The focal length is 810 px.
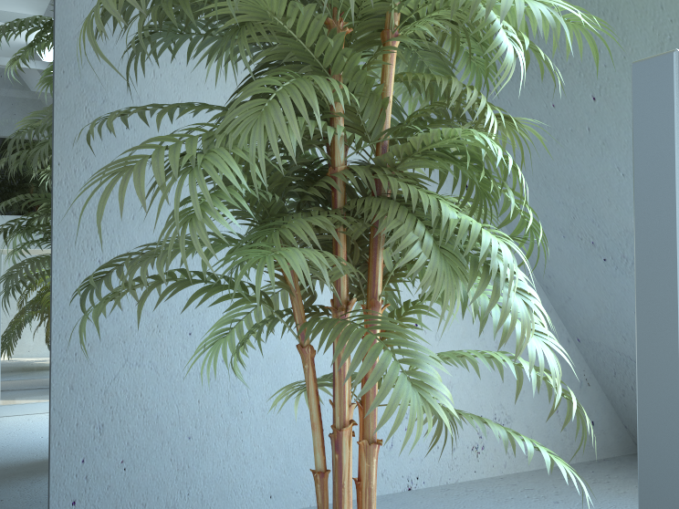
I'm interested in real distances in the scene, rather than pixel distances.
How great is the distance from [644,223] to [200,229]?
0.80 meters

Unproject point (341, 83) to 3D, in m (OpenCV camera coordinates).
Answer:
(0.00, -0.28, 1.34)

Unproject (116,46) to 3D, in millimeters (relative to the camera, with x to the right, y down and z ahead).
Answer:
(-639, -599, 2356)

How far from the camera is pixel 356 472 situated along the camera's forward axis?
8.78 ft

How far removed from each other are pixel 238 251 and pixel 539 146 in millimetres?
1558

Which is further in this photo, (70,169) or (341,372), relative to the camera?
(70,169)

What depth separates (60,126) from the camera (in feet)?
7.50

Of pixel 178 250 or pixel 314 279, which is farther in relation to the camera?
pixel 314 279

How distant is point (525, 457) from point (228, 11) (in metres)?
2.23

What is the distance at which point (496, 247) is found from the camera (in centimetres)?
120

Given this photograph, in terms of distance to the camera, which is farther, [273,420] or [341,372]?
[273,420]

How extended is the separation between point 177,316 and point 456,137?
133 centimetres

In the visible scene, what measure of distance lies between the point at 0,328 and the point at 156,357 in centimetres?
42

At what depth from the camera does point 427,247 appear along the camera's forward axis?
1247mm

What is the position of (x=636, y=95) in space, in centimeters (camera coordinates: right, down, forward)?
(15, -8, 39)

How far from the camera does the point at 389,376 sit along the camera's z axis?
1.22m

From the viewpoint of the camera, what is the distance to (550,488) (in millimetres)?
2752

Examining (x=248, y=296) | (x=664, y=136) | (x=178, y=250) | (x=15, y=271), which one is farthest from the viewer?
(x=15, y=271)

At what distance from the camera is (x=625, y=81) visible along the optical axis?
2.10 meters

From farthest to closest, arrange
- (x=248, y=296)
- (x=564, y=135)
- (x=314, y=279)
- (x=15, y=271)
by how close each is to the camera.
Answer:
(x=564, y=135) → (x=15, y=271) → (x=314, y=279) → (x=248, y=296)

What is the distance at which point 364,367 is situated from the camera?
1.23m

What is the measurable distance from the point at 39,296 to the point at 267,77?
1280 mm

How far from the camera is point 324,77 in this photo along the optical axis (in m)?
1.33
